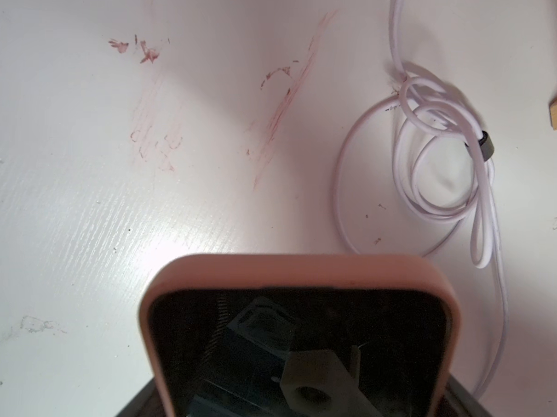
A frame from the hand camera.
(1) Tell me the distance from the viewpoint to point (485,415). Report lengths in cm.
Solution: About 6.9 cm.
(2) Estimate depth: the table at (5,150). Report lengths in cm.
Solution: About 18.8 cm.
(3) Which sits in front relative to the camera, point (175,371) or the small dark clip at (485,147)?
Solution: Point (175,371).
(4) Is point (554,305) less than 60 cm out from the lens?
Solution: Yes.
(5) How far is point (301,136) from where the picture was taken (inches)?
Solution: About 8.0 in.
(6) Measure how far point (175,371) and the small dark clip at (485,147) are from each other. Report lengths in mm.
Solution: About 215 mm.
